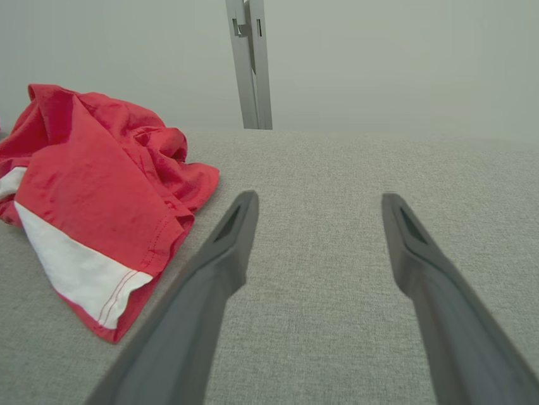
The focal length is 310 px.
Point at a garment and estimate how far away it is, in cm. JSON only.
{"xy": [99, 188], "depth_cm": 24.4}
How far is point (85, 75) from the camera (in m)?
0.780
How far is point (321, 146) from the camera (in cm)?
43.3
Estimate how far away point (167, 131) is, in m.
0.307
